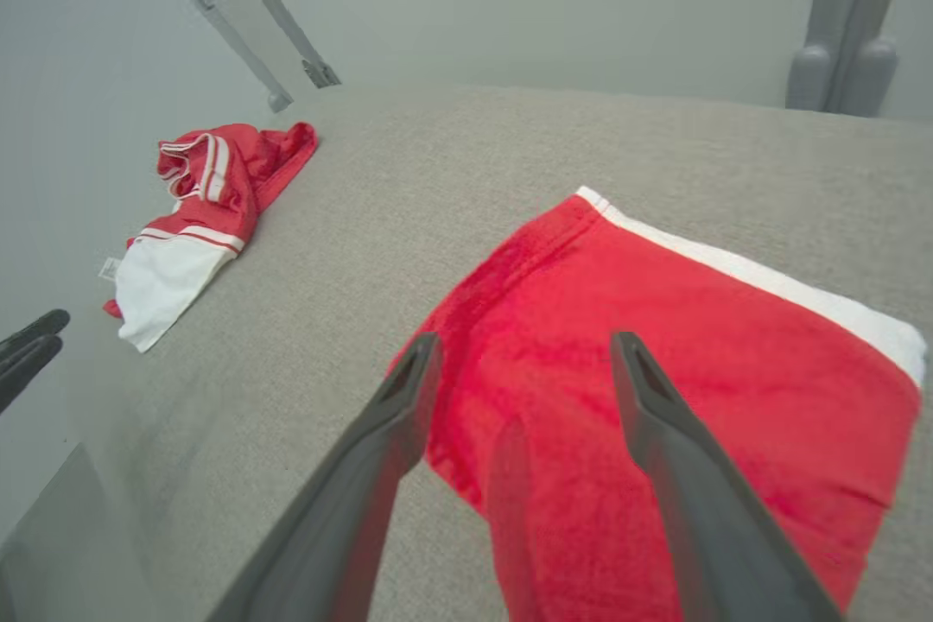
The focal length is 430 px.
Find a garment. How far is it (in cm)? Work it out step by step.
Position in the image: (230, 165)
Opposite edges: (115, 315), (251, 127)
Size in the image = sqrt((251 - 115)**2 + (315 - 127)**2) = 232 px
Actual size ~ 21.4 cm
Depth = focal length * actual size / size in the image = 430 * 21.4 / 232 = 39.7 cm
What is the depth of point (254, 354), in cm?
29.7
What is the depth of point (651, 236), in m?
0.225
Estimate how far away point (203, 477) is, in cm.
26.3
